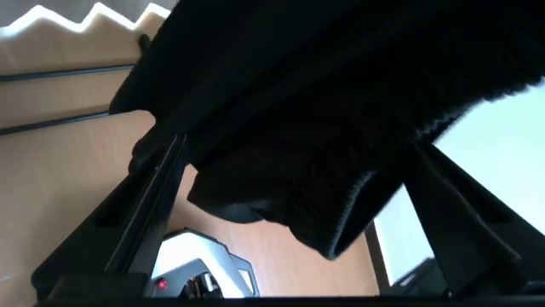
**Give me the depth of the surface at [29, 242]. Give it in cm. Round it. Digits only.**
86

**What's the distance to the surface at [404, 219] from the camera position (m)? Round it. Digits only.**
1.49

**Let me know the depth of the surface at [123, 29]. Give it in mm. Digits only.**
1093

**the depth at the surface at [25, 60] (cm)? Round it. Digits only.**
92

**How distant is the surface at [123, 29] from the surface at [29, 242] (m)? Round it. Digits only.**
0.82

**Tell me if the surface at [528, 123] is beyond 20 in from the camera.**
Yes.

